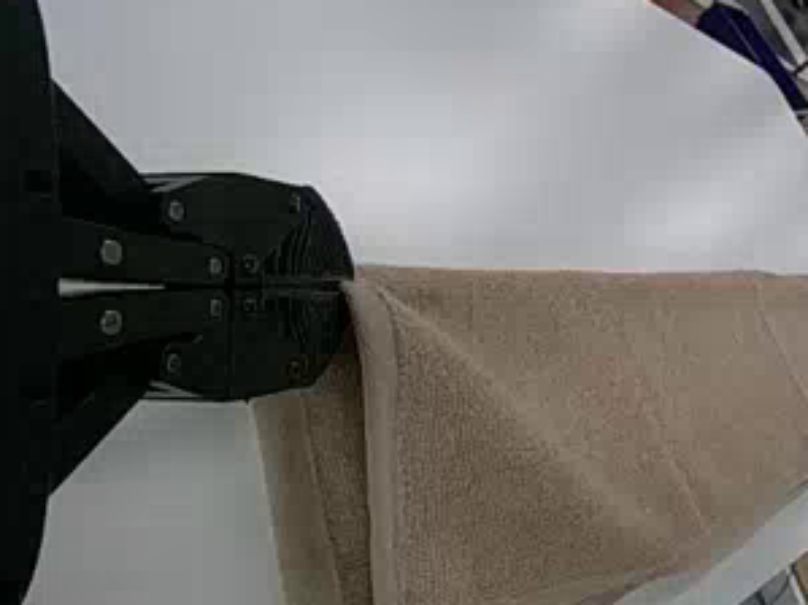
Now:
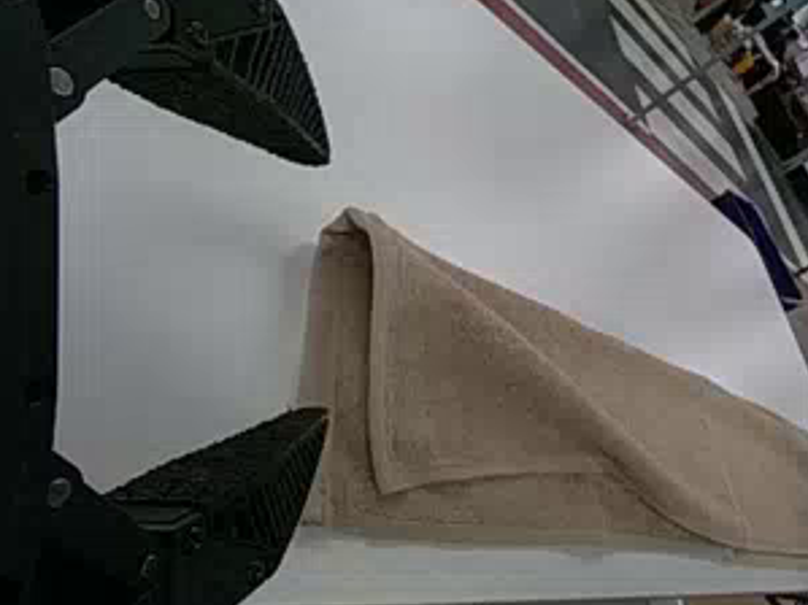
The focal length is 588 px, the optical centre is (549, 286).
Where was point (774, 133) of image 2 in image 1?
out of view
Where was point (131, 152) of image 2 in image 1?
out of view
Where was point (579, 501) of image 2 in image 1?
[665, 508]
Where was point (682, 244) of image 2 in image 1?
[698, 105]
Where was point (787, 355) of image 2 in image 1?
out of view
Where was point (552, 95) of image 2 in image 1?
out of view
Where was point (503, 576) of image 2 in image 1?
out of view
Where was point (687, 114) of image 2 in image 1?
out of view
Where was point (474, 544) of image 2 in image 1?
out of view
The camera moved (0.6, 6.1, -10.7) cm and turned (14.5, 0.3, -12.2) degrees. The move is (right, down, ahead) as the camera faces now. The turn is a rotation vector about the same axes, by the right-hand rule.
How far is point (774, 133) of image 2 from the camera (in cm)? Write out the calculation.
Same point in image 1: out of view, so can't triangulate
Depth ≈ 699.9 cm
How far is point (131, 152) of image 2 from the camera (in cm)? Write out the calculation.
Same point in image 1: out of view, so can't triangulate
Depth ≈ 25.6 cm
